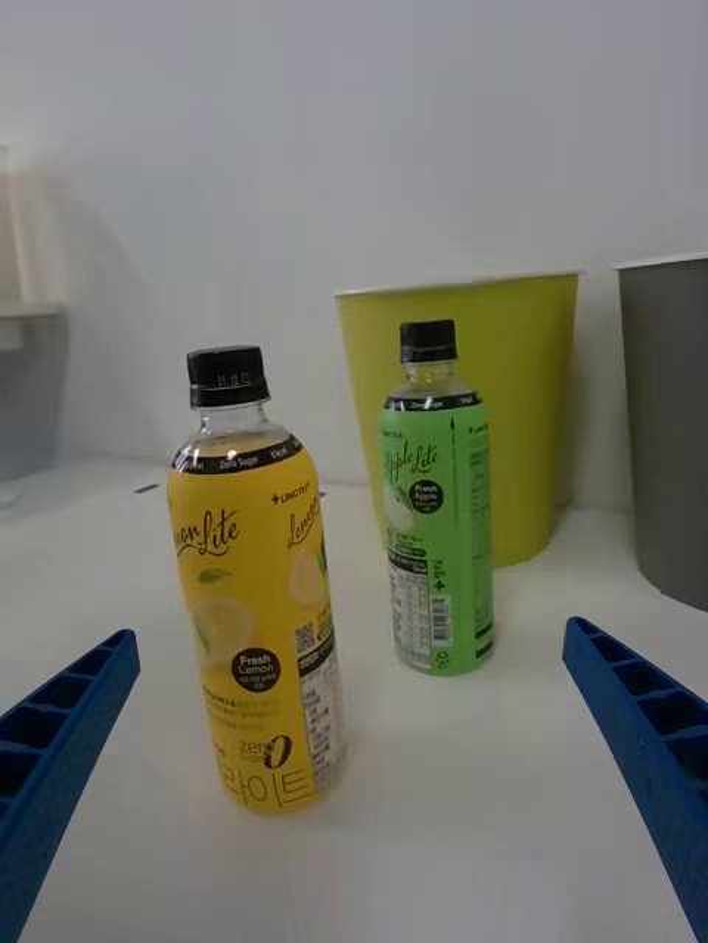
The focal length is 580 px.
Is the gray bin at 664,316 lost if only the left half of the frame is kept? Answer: Yes.
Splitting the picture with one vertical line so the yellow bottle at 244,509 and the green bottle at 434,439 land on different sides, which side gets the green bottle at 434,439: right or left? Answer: Right.
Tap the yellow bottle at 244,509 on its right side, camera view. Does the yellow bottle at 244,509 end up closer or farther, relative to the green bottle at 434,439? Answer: Farther.
